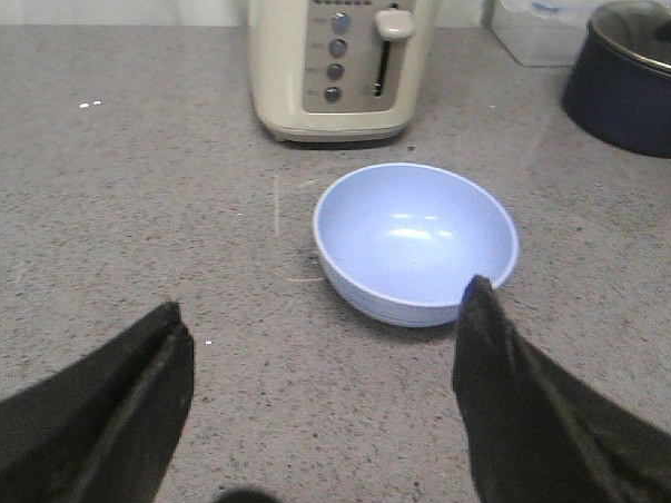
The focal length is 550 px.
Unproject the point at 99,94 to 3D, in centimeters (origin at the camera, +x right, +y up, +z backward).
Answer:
(-23.3, 15.6, -54.1)

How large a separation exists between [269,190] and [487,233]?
0.598ft

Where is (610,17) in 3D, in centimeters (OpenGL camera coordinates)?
(27.2, 23.2, -53.8)

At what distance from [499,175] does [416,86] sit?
4.32 inches

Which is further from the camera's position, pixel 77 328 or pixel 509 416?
pixel 77 328

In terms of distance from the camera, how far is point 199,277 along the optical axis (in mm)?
387

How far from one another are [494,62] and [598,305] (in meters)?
0.367

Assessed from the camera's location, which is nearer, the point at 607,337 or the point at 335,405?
the point at 335,405

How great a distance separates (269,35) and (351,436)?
0.302 metres

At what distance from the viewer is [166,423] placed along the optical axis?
0.099 m

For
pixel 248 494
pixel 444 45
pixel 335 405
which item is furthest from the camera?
pixel 444 45

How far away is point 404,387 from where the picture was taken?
0.340 meters

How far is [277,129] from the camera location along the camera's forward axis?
482 mm

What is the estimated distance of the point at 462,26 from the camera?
716mm

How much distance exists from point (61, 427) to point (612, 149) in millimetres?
571

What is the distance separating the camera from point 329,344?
0.357 meters

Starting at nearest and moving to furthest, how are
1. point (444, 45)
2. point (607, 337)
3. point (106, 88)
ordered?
point (607, 337)
point (106, 88)
point (444, 45)

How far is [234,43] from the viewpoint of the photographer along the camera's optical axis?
25.04 inches

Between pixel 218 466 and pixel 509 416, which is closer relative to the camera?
pixel 509 416

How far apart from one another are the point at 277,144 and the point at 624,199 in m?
0.313

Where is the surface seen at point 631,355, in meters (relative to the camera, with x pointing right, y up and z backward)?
(0.194, -0.068, -0.367)

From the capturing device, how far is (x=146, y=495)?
0.094 metres

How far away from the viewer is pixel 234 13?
0.662 m
